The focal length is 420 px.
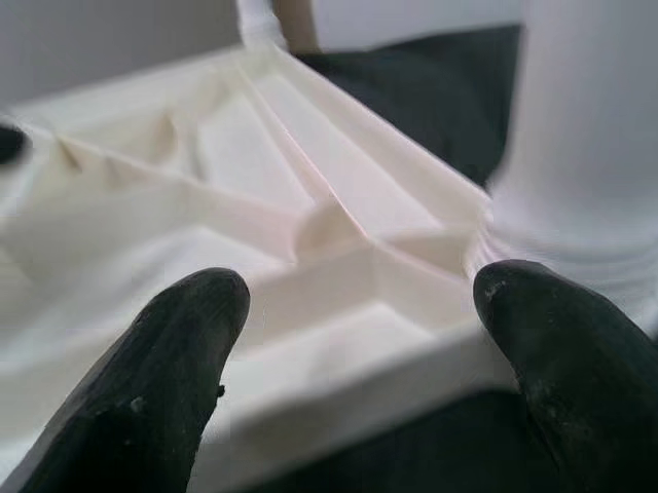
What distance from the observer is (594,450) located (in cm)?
6.4

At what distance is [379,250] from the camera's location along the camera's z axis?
145 mm

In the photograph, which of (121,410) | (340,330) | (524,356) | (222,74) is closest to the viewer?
(121,410)

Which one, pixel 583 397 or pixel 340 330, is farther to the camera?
pixel 340 330

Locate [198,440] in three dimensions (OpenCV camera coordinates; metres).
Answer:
(-0.024, 0.036, 0.077)

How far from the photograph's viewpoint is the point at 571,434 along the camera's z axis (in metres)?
0.07

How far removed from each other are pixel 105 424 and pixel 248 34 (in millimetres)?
449

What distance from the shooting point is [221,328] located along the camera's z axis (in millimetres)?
84

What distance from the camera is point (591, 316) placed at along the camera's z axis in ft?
0.22

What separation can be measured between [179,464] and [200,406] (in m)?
0.01

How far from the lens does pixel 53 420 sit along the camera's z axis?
0.190ft

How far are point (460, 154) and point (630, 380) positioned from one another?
189mm

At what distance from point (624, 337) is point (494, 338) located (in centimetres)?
3.3

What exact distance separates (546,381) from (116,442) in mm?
71

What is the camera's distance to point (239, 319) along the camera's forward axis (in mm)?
96

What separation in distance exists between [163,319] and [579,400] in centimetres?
7.1

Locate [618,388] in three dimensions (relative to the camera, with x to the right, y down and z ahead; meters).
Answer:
(0.045, 0.022, 0.064)

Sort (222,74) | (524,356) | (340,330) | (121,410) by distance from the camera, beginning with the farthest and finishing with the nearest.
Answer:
(222,74) → (340,330) → (524,356) → (121,410)

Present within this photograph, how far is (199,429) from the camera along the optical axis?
0.08 metres

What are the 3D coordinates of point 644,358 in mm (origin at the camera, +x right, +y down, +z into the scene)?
(49, 18, 64)

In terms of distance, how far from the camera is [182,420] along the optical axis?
6.6 cm
